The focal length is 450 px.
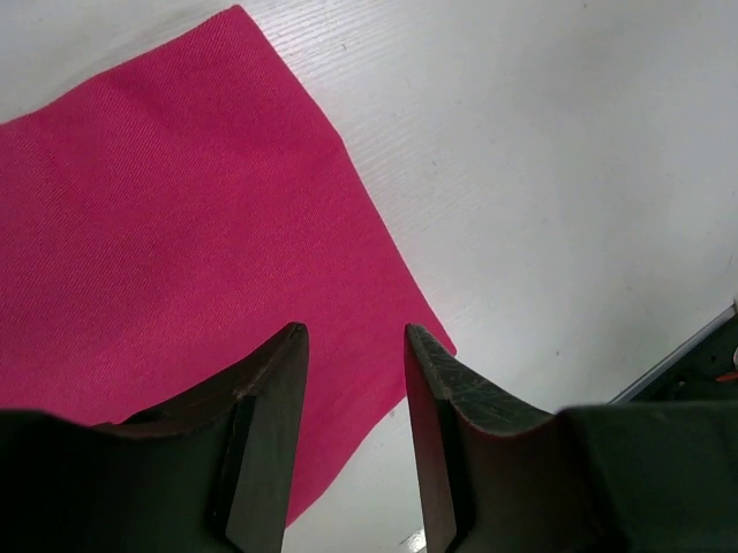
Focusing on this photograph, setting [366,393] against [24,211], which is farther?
[366,393]

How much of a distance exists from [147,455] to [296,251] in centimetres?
23.0

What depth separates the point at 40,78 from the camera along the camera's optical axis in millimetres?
231

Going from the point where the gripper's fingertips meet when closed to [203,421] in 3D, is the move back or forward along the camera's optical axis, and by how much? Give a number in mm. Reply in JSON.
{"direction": "back", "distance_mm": 79}

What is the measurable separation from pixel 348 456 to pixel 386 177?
188 mm

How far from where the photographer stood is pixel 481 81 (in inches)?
12.37

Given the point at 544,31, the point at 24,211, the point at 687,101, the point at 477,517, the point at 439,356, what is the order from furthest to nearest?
the point at 687,101, the point at 544,31, the point at 24,211, the point at 439,356, the point at 477,517

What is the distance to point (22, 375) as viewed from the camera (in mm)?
234

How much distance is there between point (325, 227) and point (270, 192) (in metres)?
0.04

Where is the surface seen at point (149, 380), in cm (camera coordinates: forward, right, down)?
(25.3, -12.6, 5.5)

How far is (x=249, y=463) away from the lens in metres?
0.08

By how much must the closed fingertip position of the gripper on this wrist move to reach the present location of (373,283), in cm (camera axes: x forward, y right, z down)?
(14.4, 0.6, -1.6)

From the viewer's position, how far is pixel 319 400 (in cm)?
29.2

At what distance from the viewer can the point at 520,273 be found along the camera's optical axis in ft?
1.14

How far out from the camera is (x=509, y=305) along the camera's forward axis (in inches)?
13.63

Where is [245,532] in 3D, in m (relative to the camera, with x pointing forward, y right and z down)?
(0.078, -0.022, 0.044)

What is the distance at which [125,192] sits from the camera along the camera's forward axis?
239mm

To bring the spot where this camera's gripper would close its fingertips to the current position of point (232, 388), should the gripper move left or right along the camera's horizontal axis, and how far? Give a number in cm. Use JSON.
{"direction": "left", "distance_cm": 2.2}

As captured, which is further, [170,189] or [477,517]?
[170,189]

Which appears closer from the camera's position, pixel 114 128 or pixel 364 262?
pixel 114 128

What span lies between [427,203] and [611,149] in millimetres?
171

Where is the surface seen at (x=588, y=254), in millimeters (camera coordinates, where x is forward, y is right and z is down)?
(366, 176, -24)

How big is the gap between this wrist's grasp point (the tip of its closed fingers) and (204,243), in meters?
0.14

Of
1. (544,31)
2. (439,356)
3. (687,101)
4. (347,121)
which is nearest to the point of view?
(439,356)

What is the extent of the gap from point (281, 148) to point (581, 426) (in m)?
0.26

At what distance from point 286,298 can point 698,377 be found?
0.39m

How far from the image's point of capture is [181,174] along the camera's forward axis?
24.7 cm
